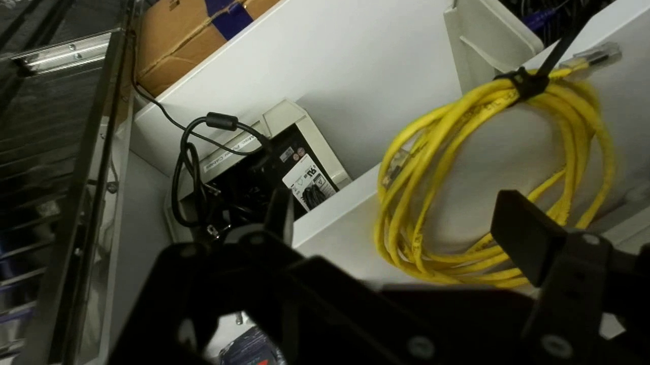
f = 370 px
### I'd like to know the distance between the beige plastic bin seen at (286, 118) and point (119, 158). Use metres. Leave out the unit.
0.185

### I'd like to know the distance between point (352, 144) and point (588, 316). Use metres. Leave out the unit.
0.523

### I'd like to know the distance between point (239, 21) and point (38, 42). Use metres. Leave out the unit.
0.376

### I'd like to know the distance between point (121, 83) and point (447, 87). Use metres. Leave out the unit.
0.459

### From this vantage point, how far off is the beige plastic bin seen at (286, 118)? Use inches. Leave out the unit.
17.7

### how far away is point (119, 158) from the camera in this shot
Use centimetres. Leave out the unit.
37.2

